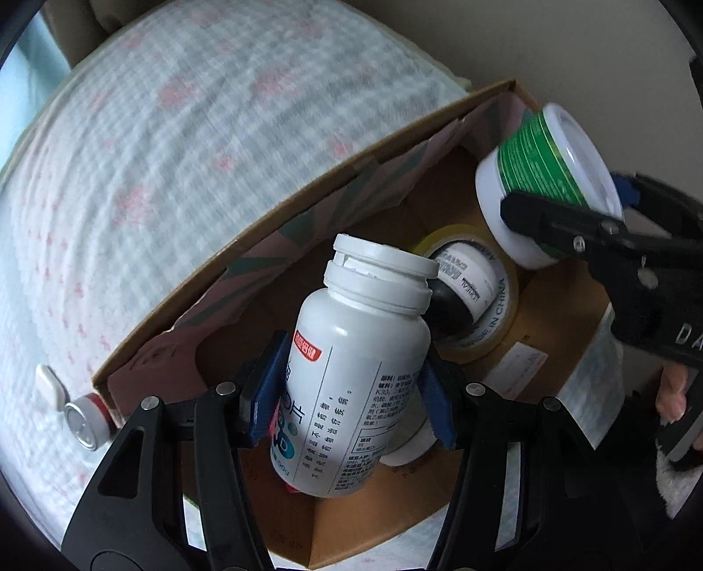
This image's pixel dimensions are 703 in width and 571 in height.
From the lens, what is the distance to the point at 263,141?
19.9 cm

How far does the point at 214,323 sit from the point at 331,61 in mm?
259

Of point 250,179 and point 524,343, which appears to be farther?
point 250,179

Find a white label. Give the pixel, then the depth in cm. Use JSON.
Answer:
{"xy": [462, 286], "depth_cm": 15.7}

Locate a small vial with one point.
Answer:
(86, 422)

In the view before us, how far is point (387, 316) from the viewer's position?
0.266ft

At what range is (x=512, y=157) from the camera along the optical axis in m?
0.094

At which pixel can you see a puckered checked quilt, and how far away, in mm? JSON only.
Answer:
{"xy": [176, 176], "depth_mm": 186}

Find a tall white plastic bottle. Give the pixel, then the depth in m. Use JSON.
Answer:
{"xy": [352, 378], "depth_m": 0.077}

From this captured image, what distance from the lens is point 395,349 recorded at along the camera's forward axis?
3.08 inches

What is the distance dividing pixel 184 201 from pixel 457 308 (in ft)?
0.721

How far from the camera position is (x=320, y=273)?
0.634ft

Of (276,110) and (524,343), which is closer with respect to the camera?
(524,343)

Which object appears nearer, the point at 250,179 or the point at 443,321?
the point at 443,321

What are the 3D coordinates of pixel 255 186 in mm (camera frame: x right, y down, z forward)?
(-75, -65, 196)

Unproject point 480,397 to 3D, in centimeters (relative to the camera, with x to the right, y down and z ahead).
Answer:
(4.1, 4.0, 7.1)

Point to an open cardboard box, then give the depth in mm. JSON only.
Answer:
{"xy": [281, 215], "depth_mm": 102}

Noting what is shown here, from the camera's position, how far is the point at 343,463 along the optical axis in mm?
77

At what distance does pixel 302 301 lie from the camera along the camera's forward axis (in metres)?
0.190

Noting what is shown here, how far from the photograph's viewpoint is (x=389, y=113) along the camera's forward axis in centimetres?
21.5

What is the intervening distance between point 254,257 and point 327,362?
62 millimetres

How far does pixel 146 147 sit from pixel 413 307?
26.7 cm
